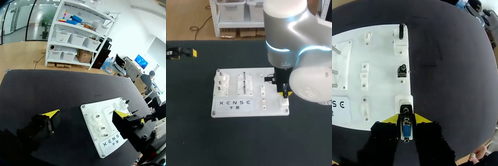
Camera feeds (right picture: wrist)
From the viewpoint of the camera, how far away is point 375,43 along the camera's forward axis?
0.167 meters

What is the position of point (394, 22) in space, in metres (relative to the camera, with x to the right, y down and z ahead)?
(-0.052, -0.167, 0.191)

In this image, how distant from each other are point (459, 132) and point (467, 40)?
31.1cm

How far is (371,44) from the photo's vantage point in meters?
0.165

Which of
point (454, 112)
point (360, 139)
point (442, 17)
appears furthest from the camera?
point (442, 17)

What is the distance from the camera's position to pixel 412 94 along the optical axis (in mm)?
184

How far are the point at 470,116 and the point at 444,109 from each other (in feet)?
0.372

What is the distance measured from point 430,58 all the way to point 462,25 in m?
0.229

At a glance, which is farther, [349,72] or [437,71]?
[437,71]

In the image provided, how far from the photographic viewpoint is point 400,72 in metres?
0.153

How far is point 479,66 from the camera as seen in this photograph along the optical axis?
24.3cm

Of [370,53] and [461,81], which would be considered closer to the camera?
[370,53]

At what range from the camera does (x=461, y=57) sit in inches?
8.84

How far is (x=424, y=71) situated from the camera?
0.195 metres

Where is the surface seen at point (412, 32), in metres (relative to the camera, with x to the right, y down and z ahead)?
(-0.006, -0.134, 0.198)

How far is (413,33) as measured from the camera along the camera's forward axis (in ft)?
0.651

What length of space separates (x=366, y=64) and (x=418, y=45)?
127 mm

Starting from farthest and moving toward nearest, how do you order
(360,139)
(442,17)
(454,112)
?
(442,17) > (454,112) > (360,139)

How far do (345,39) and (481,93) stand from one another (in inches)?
17.60

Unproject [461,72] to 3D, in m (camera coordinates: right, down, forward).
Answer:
(0.131, -0.031, 0.219)

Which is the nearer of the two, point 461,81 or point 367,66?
point 367,66

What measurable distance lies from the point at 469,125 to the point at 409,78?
9.76 inches

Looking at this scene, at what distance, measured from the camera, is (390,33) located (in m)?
0.177
